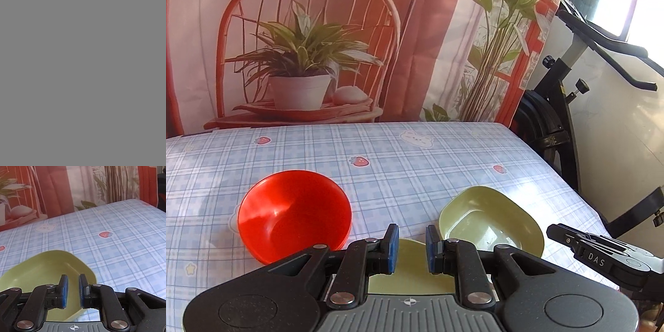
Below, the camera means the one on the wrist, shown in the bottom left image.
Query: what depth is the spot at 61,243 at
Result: 36.2 centimetres
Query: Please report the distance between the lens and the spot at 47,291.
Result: 9.1 centimetres
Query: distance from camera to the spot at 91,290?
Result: 10.3 centimetres
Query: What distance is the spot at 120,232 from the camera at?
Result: 36.2 centimetres
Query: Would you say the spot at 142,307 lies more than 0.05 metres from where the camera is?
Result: yes
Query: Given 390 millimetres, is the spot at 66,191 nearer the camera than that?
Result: no
